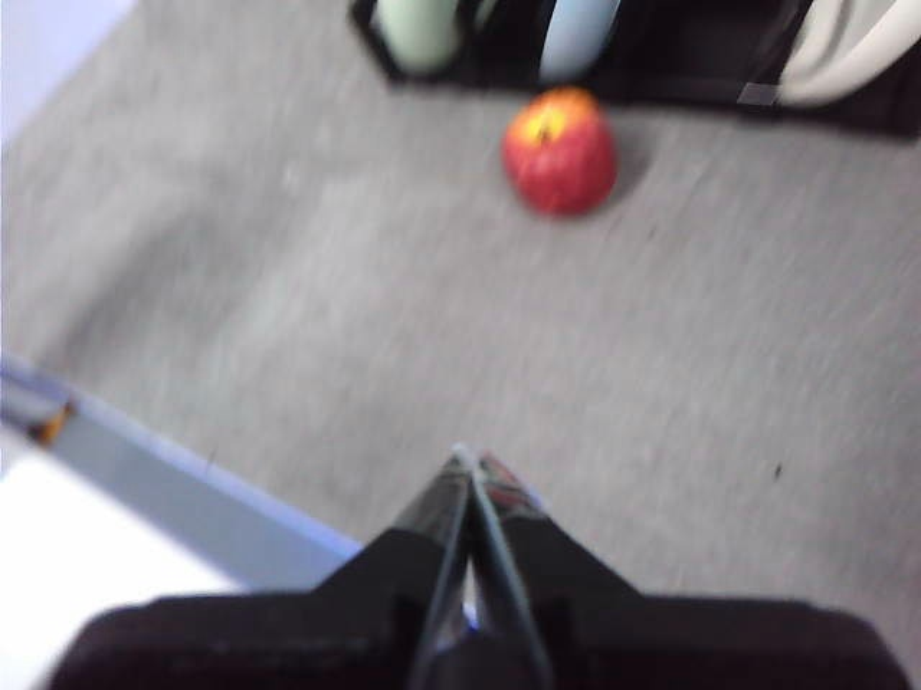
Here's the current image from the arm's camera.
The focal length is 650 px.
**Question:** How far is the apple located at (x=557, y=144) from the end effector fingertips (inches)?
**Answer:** 12 inches

